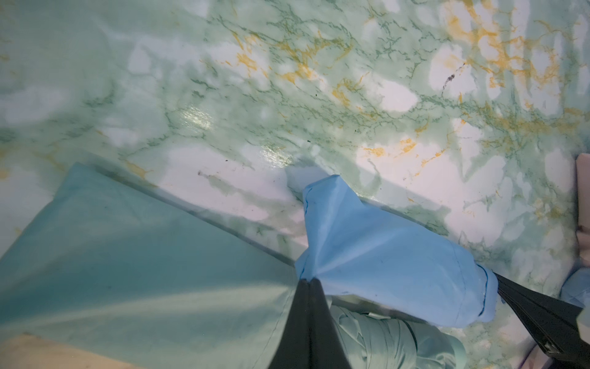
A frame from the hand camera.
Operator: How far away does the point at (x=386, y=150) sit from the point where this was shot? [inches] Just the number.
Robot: 7.2
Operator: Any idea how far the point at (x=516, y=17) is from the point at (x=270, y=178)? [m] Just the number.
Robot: 0.284
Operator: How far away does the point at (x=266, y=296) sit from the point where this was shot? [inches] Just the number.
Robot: 5.2
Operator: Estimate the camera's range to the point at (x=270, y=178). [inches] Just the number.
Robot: 6.1
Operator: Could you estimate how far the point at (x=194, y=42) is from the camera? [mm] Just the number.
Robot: 126
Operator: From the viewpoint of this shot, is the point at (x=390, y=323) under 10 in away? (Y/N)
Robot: Y
